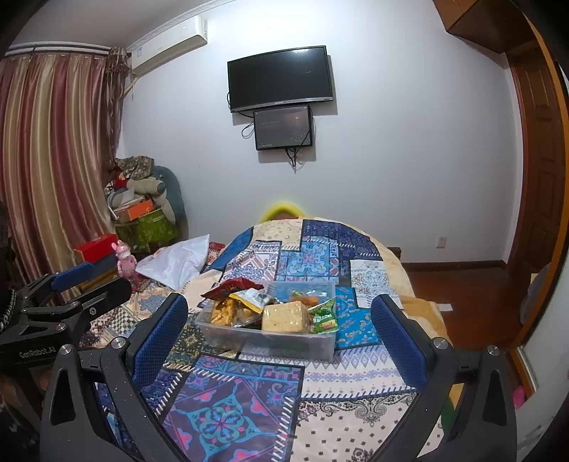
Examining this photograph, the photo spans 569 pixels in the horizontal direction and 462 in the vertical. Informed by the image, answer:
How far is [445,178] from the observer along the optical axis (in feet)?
4.044

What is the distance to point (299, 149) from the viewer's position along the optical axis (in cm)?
145.4

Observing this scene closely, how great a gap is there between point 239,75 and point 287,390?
5.659 feet

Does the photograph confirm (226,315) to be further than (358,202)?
No

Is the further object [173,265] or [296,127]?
[296,127]

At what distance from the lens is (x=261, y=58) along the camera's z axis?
1.176 metres

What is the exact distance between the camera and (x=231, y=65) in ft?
4.048

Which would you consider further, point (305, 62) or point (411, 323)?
point (305, 62)

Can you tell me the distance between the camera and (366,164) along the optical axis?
1375 mm

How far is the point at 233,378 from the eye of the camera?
1.041 feet

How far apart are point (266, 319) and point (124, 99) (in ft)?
8.555

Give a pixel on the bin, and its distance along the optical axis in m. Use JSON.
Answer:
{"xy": [270, 338], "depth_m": 0.343}

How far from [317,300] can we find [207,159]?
1.576 metres

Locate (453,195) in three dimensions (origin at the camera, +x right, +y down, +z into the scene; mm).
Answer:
(1323, -308, 1256)

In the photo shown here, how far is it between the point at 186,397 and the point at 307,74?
1647mm

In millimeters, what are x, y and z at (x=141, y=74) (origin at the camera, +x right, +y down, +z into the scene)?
(-1404, -1650, 1455)

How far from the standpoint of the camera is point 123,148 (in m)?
1.788

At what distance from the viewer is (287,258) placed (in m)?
0.711
